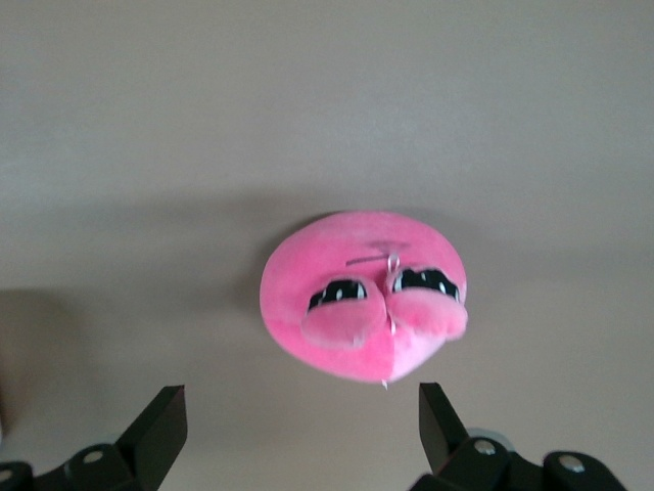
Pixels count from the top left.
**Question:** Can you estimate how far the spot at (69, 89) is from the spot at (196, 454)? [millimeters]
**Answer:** 427 mm

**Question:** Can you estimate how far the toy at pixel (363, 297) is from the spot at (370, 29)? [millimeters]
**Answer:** 276 mm

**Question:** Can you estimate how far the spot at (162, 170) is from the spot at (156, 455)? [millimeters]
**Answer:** 341 mm

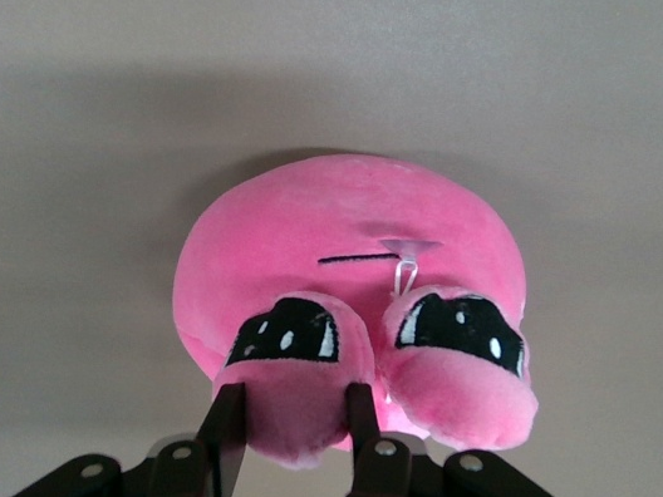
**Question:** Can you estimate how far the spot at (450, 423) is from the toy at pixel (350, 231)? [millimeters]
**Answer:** 82 mm

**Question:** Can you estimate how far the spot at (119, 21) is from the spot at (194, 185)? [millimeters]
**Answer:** 102 mm

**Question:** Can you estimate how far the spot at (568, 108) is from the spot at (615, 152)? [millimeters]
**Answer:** 45 mm

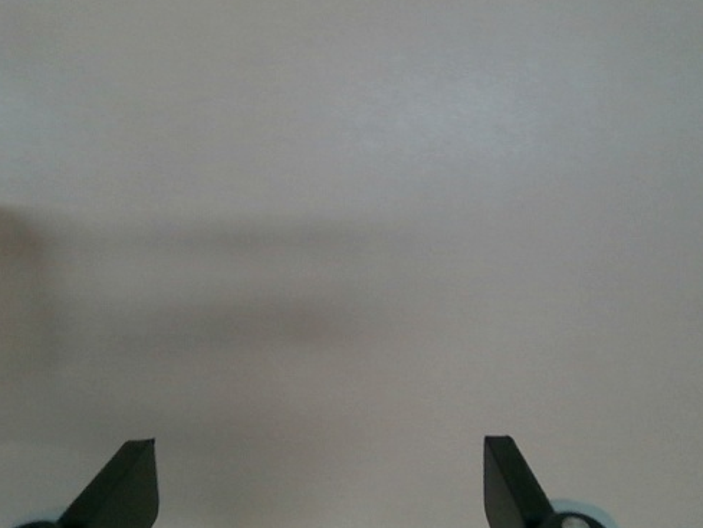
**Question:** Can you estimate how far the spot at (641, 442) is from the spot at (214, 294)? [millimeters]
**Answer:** 482 mm

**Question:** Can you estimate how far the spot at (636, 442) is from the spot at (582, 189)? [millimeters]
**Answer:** 280 mm

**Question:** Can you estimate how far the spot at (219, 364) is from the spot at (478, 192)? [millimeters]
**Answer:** 325 mm

